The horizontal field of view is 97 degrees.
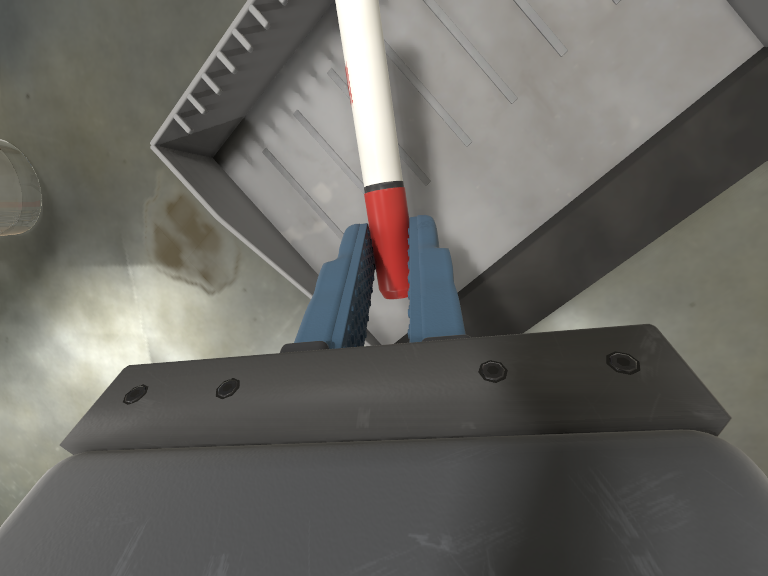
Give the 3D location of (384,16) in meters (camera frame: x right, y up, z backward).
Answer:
(0.000, 0.146, -0.181)

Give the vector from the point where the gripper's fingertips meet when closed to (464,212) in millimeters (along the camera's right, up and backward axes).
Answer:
(43, 22, -43)

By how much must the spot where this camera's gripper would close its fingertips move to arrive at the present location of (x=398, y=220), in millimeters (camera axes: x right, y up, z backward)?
(2, 6, 11)

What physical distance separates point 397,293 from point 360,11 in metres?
0.109

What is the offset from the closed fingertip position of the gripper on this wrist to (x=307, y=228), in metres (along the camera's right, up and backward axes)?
(-0.052, 0.016, -0.064)

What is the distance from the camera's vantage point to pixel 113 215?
24.4 cm

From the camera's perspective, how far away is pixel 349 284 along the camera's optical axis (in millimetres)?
111

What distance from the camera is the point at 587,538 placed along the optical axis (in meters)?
0.038

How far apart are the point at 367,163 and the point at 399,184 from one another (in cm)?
1.6

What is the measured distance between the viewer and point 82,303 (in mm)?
268

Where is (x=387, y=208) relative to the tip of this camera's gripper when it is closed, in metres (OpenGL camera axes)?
(-0.002, 0.011, 0.012)

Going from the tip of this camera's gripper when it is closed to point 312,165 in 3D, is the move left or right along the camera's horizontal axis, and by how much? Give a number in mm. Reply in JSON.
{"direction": "left", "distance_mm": 47}

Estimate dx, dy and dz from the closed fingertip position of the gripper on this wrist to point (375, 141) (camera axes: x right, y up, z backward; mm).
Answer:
(-7, 37, 16)

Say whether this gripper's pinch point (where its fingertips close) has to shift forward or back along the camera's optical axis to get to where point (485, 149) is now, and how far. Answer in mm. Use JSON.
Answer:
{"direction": "forward", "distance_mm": 34}

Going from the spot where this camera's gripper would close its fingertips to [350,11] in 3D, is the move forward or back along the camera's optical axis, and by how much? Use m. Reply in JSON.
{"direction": "back", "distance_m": 0.024}

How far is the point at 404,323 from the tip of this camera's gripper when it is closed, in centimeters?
7.9

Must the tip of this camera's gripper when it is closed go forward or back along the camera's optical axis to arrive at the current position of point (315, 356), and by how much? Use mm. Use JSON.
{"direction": "back", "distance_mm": 82}

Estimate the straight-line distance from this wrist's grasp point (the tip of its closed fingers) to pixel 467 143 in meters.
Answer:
0.080

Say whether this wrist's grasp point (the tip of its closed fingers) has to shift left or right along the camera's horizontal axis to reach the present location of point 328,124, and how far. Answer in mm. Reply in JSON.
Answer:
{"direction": "left", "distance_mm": 36}

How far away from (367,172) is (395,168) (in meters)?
0.012
